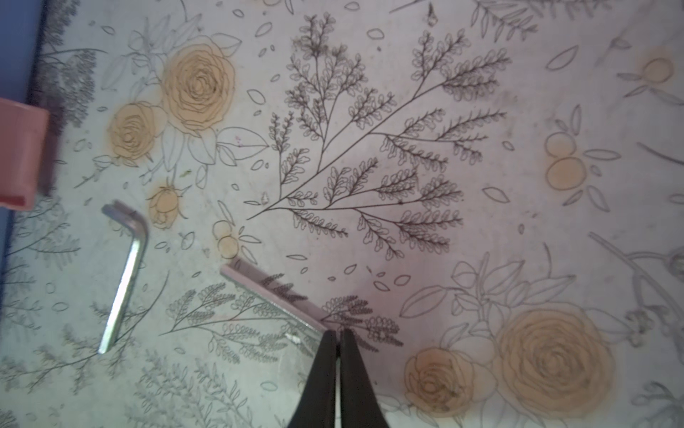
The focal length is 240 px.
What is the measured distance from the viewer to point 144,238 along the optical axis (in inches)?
4.61

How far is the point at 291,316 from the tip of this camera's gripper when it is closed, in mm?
24

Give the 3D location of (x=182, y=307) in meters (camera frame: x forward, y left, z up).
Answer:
(0.116, 0.075, -0.045)

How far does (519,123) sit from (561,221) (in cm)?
3.7

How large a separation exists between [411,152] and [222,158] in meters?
0.08

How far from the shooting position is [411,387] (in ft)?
0.32

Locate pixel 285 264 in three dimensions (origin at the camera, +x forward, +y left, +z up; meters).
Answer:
(0.107, 0.023, -0.023)

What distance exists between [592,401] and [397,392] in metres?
0.07

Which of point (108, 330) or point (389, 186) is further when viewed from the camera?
point (108, 330)

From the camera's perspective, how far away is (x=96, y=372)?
0.12m

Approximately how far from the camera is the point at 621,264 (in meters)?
0.09

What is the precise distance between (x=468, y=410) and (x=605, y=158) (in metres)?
0.10

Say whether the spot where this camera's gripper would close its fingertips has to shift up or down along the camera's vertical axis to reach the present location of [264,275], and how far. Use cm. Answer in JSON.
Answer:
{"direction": "up", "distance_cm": 2.2}

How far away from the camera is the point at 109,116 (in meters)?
0.12

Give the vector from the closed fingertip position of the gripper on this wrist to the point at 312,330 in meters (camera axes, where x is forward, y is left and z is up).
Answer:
(0.010, 0.010, 0.001)

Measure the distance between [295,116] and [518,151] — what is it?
8.9 centimetres

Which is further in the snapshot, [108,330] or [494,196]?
[108,330]

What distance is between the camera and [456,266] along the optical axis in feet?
0.31

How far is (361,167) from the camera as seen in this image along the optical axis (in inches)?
3.95

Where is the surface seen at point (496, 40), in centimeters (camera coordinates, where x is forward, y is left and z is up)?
(9.1, -6.0, 6.0)

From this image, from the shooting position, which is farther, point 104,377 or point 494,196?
point 104,377

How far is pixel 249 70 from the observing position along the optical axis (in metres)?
0.11

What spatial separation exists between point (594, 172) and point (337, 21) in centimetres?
11.2

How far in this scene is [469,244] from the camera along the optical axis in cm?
9.3

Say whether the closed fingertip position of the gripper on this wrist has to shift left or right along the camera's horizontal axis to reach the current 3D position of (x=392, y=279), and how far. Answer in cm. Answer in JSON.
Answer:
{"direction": "right", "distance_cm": 2.4}
